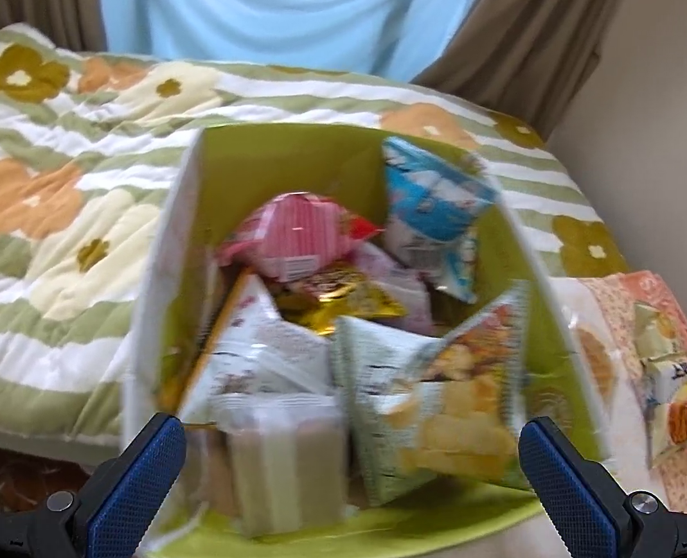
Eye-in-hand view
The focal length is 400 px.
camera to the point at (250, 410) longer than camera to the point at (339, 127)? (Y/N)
N
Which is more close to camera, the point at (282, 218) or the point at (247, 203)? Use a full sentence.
From the camera's viewpoint, the closer of the point at (282, 218) and the point at (247, 203) is the point at (282, 218).
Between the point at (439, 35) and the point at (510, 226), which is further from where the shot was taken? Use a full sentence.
Between the point at (510, 226) and the point at (439, 35), the more distant from the lens is the point at (439, 35).
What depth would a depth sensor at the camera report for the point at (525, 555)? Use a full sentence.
The camera's distance to the point at (525, 555) comes out to 25.5 cm.
